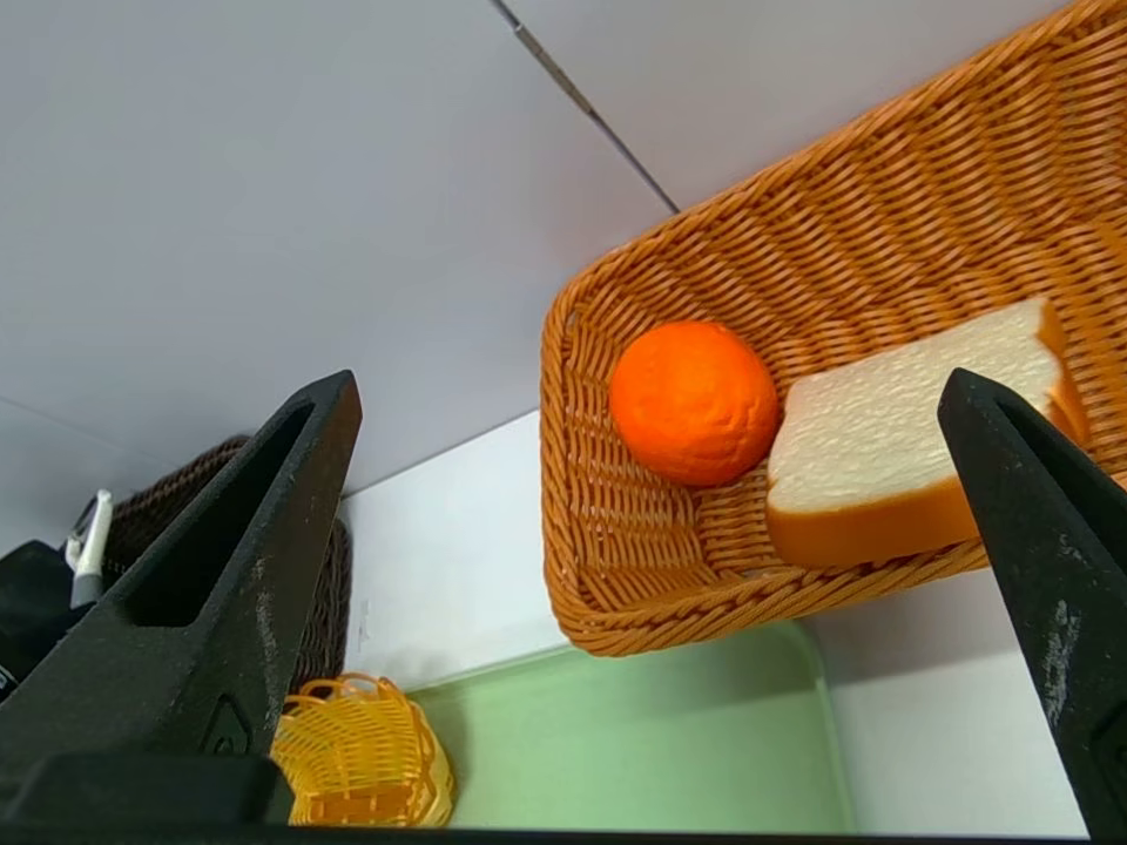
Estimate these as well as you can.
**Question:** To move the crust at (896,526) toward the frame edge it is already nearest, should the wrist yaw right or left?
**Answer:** left

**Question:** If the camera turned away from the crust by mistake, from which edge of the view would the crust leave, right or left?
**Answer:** right

